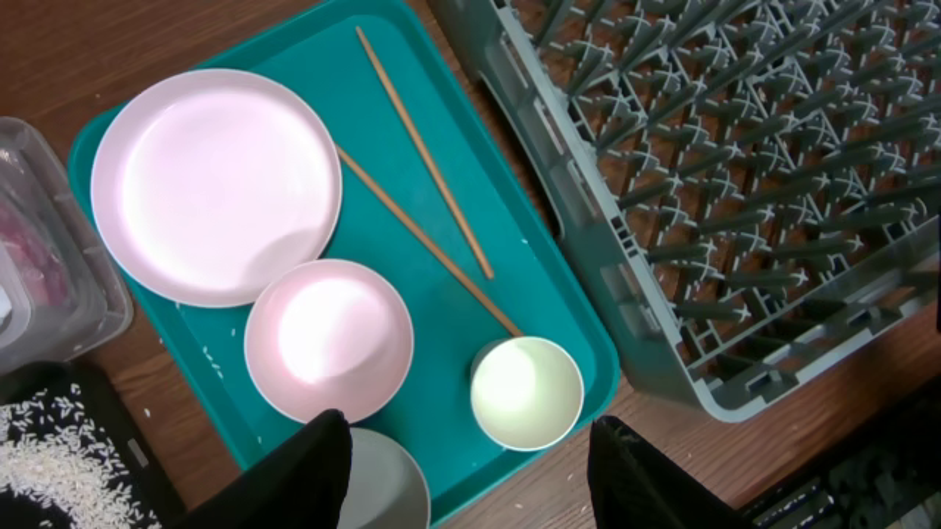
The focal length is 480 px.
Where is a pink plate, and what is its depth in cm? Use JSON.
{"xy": [216, 177], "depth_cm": 38.3}
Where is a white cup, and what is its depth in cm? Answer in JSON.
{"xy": [527, 387], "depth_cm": 35.3}
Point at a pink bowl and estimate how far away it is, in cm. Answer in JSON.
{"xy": [328, 331], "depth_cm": 38.5}
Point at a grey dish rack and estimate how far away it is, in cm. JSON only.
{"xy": [727, 124], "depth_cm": 42.4}
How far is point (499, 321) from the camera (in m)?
0.404
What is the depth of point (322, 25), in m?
0.400
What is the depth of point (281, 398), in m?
0.344
